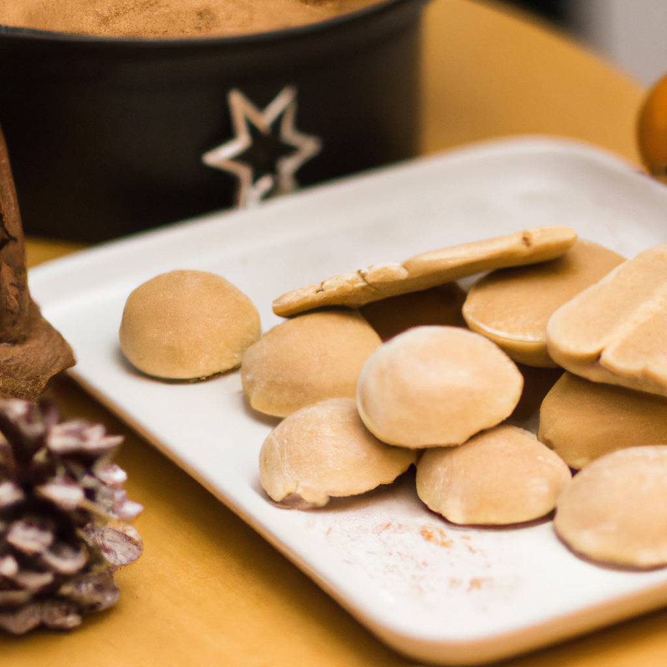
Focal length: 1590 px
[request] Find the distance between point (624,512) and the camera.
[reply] Depth: 36.6 centimeters.
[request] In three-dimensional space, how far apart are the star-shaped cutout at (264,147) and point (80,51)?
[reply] Around 7.3 centimeters.
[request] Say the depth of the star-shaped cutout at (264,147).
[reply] Maybe 52.4 centimeters.
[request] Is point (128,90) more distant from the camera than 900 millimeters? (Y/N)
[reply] N
